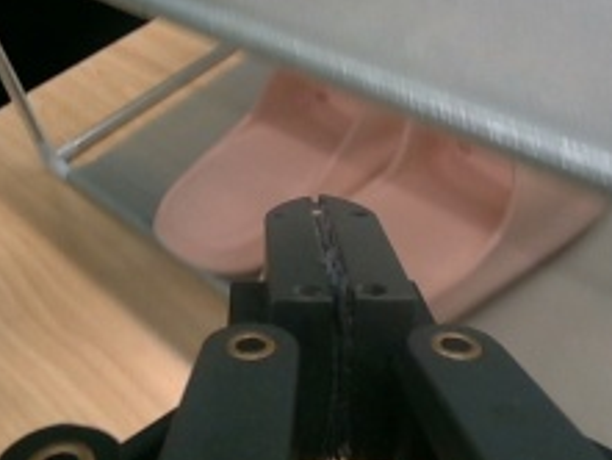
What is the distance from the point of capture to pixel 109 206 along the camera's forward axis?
41.1 cm

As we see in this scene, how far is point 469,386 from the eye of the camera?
0.07 metres

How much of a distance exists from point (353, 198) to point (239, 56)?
0.769ft

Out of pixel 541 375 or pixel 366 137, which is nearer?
pixel 541 375

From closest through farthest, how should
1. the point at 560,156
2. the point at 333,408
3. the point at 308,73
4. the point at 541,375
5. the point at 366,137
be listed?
the point at 333,408
the point at 560,156
the point at 308,73
the point at 541,375
the point at 366,137

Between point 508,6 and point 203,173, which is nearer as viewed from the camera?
point 508,6

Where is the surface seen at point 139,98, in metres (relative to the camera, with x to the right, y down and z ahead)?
(-0.140, -0.110, 0.494)

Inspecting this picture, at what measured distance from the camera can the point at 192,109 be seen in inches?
18.95

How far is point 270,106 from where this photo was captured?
1.345ft

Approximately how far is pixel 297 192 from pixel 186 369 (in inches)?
4.77

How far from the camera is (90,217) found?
1.351ft

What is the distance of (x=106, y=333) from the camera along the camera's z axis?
346 millimetres

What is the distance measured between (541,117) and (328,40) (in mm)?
68

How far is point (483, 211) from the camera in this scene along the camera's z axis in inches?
13.67

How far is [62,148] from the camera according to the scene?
0.45 meters

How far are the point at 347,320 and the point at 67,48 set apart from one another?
89.6 cm

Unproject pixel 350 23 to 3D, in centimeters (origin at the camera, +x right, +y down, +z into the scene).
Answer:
(1.4, -6.7, 19.5)

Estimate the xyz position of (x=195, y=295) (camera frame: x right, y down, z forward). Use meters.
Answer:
(-0.066, 0.039, 0.357)

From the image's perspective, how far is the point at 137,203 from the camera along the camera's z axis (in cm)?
41.2

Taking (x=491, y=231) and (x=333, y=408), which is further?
(x=491, y=231)

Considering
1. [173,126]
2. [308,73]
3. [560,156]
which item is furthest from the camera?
[173,126]

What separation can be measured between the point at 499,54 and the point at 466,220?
6.73 inches

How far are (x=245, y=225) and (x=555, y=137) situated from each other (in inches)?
8.68
